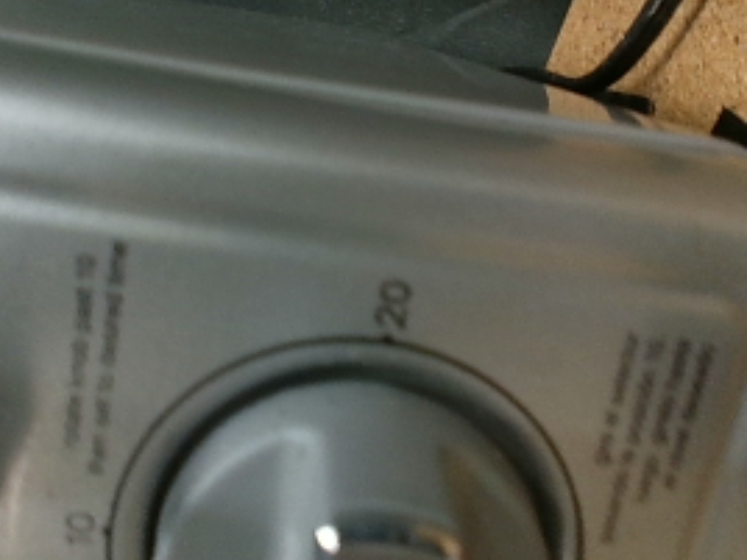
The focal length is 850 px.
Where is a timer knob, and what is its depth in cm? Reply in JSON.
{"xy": [344, 469], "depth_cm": 6.5}
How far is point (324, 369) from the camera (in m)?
0.074
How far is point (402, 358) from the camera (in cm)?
7.4
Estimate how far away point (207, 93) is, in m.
0.073
